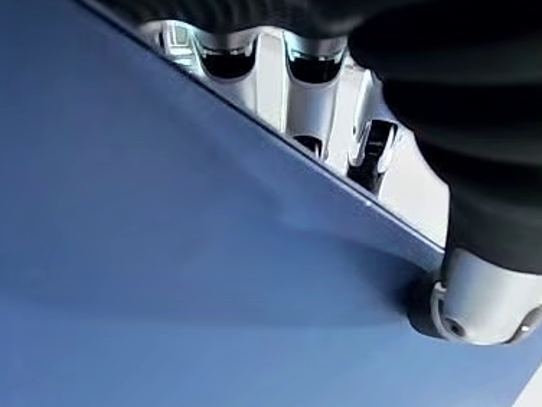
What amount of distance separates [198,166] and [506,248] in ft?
0.18

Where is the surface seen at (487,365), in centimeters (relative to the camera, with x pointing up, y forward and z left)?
(-5.4, 14.5, -7.2)

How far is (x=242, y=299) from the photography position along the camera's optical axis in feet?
0.30

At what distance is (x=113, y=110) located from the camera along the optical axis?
6.9 centimetres

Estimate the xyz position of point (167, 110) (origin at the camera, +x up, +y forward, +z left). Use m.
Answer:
(0.014, 0.073, 0.016)

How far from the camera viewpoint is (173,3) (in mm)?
84

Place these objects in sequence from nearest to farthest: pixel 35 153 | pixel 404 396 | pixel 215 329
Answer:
pixel 35 153
pixel 215 329
pixel 404 396

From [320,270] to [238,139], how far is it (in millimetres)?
36

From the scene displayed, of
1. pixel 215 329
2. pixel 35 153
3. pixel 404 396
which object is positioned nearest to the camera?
pixel 35 153

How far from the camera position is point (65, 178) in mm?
69

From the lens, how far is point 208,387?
9.2 cm

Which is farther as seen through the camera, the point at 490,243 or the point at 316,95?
the point at 316,95

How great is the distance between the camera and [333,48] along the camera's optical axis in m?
0.12

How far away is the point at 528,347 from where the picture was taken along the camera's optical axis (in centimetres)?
14.8

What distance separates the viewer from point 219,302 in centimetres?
8.8

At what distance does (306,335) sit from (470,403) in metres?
0.08

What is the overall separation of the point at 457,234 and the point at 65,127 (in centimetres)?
7.2

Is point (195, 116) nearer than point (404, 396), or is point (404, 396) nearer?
point (195, 116)

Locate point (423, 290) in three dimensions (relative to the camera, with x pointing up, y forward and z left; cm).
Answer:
(-2.3, 11.5, -3.9)

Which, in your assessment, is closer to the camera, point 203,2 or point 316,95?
point 203,2

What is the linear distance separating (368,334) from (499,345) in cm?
6.0

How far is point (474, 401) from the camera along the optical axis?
0.481 feet

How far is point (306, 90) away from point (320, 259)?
0.06 meters
